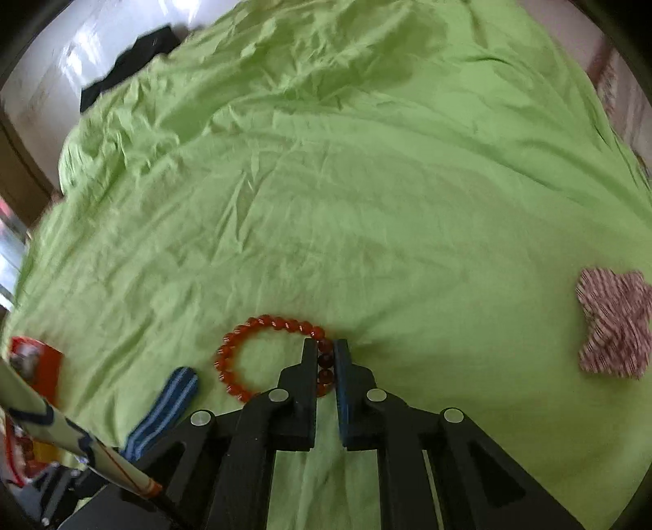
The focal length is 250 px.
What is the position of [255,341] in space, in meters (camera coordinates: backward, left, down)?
(-0.132, 0.037, 0.034)

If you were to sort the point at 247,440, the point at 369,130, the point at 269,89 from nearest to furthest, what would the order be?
the point at 247,440 < the point at 369,130 < the point at 269,89

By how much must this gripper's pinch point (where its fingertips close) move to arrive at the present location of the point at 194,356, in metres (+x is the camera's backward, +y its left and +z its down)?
(-0.003, 0.077, 0.009)

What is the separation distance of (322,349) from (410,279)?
0.198ft

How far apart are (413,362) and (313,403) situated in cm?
5.6

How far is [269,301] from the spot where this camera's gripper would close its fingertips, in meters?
0.042

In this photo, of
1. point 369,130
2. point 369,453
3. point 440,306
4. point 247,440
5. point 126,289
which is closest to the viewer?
point 247,440

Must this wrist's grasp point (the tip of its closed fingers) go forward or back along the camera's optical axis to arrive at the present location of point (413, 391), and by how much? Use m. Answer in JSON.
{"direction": "back", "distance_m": 0.027}

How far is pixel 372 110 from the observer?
0.698 feet

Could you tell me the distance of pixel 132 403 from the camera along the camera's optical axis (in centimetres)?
11.8

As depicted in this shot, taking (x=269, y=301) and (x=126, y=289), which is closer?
(x=269, y=301)

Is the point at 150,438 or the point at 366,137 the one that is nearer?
the point at 150,438

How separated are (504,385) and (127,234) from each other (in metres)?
0.347

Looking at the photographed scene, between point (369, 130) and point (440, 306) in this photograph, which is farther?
point (369, 130)

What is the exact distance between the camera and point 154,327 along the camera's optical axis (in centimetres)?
14.8

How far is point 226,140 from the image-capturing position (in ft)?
0.782

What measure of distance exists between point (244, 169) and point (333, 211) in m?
0.111

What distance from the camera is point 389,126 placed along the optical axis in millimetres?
200

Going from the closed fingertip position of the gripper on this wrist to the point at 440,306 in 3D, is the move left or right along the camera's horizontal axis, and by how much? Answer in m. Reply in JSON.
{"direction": "right", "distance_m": 0.060}

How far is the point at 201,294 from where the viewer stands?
0.153 metres

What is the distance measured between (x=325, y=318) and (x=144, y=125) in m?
0.395

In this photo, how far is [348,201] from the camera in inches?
6.64

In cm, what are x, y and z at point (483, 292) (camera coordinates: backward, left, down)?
(-11.5, -8.7, 0.6)

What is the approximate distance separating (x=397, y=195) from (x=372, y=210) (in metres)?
0.023

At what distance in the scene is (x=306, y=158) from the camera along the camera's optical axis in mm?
206

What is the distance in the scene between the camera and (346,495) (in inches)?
3.25

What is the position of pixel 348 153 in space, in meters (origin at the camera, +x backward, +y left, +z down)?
(-0.197, -0.024, -0.110)
